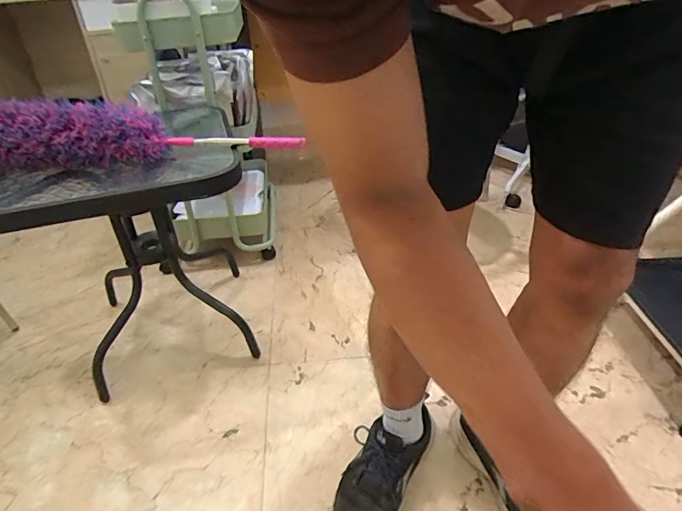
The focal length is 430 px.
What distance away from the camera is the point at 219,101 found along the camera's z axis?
1.04m

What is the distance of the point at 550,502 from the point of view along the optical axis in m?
0.24

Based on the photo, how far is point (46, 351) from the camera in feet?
3.44

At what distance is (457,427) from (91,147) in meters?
0.84

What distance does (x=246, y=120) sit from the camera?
1.15 m

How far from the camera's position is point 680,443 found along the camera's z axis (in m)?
0.84

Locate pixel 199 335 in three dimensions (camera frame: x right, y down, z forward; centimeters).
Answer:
(-37.3, 21.0, 110.3)

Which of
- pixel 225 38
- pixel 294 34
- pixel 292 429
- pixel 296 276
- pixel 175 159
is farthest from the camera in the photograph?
pixel 296 276

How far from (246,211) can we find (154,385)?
1.904 feet

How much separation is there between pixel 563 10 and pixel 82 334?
1.21m

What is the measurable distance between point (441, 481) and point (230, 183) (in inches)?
25.55

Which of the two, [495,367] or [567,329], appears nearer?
[495,367]

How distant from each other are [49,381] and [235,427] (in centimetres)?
48.8

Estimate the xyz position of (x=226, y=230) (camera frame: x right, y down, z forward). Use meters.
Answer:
(-0.372, -0.079, 1.363)

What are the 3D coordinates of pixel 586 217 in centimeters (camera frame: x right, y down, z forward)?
(27.9, -4.3, 51.0)

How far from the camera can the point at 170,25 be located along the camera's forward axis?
3.289 feet

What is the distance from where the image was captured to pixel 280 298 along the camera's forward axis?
1.20 metres

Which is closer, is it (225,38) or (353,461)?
(353,461)

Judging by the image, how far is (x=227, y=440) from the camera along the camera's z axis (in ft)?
2.77

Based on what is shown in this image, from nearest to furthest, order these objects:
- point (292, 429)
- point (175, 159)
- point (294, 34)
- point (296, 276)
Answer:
1. point (294, 34)
2. point (175, 159)
3. point (292, 429)
4. point (296, 276)

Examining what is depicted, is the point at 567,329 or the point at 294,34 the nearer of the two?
the point at 294,34

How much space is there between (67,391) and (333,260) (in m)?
0.77

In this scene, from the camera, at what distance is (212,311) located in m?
1.15
